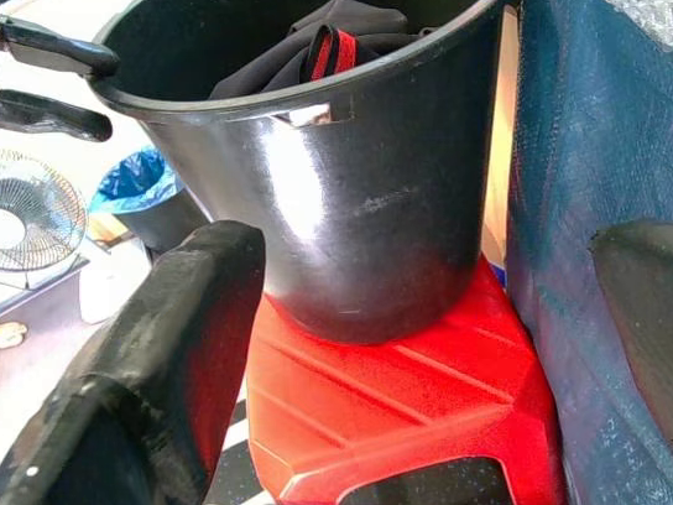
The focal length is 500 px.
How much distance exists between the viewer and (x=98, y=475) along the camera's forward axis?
6.3 cm

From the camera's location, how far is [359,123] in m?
0.260

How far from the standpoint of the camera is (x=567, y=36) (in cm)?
24.1

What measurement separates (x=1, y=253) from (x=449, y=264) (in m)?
1.099

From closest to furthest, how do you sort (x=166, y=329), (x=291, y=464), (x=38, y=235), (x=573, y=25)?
(x=166, y=329)
(x=573, y=25)
(x=291, y=464)
(x=38, y=235)

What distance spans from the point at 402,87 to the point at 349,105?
29 mm

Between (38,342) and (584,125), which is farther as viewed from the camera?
(38,342)

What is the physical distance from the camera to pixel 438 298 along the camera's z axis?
41.8 centimetres

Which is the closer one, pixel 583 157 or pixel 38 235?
pixel 583 157

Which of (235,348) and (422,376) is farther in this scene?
(422,376)

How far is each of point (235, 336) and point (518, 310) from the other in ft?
1.298

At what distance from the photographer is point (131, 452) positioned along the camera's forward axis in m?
0.065

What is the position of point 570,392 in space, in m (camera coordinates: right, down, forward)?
(0.177, 0.106, 0.366)

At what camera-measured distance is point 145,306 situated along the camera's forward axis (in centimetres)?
6.6

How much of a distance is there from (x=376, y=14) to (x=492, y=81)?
132 mm

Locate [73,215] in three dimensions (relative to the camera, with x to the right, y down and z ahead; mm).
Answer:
(-607, -84, 1171)

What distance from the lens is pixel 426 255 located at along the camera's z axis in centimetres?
37.1

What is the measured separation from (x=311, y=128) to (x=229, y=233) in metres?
0.183

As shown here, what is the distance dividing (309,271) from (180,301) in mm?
309

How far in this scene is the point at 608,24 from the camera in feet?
0.676

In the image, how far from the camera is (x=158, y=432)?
0.211ft

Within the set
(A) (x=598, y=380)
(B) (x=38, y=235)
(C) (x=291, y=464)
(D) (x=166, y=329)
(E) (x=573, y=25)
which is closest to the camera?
(D) (x=166, y=329)

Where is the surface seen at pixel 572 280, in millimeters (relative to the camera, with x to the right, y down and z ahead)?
(150, 18, 310)
